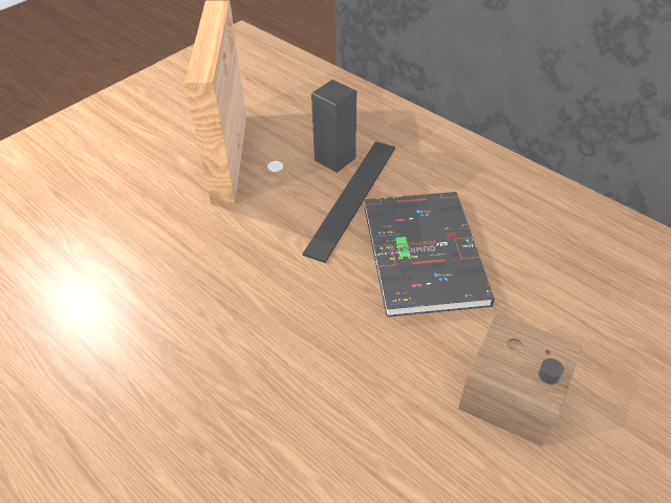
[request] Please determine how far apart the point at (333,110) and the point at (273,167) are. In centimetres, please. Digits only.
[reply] 13.8
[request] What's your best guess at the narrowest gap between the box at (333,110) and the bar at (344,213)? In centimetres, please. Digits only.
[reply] 1.3
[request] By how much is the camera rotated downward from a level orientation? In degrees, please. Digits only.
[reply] 48
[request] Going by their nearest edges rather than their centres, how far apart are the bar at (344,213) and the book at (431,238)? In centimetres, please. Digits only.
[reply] 0.6
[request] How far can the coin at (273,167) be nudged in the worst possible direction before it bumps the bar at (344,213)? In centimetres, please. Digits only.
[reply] 10.1
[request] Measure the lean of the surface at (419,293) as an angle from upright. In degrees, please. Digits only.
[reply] 90
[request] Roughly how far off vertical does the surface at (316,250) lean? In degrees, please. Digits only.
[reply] 89
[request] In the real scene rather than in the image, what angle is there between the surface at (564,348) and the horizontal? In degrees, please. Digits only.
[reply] 0
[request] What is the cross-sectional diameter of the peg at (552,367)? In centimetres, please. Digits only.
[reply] 2.1
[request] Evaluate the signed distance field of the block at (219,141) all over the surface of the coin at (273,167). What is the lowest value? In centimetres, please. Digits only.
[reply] 4.0
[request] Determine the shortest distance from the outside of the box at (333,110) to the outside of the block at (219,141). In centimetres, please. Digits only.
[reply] 10.8
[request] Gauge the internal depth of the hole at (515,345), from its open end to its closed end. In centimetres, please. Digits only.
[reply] 0.4
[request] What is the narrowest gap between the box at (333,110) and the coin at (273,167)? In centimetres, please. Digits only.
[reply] 4.6
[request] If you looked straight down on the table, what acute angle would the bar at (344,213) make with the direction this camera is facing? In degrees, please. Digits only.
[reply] 25
